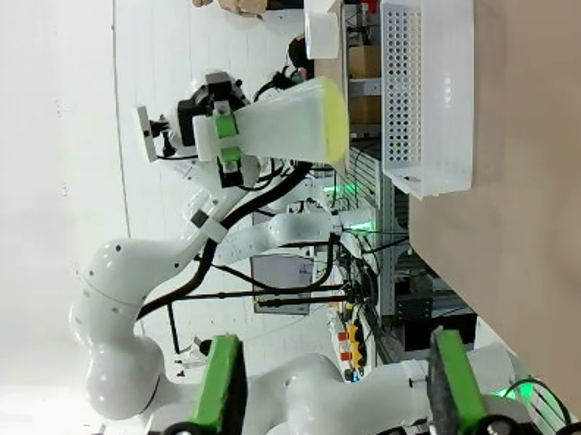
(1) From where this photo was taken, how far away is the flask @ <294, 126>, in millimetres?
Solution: 601
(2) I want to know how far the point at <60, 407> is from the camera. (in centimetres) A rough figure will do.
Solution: 363
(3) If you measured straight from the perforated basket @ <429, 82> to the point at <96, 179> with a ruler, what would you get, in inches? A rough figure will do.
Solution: 158
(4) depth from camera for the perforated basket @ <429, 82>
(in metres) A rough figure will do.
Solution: 0.63
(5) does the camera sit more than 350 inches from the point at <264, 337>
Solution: No
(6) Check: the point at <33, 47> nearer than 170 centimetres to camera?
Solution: No
